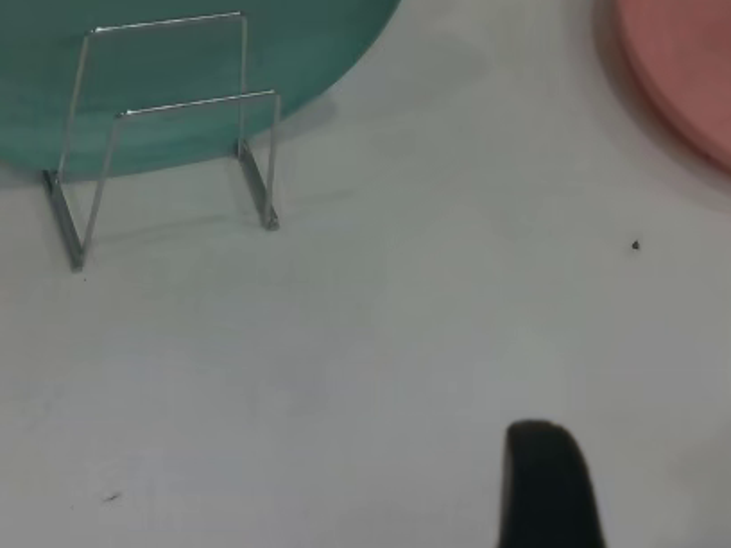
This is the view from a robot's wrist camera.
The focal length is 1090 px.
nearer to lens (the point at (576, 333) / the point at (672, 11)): the point at (576, 333)
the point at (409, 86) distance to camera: 21 in
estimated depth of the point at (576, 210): 21 in
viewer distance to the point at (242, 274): 18 in
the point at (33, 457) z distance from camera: 16 in
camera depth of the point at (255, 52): 18 in
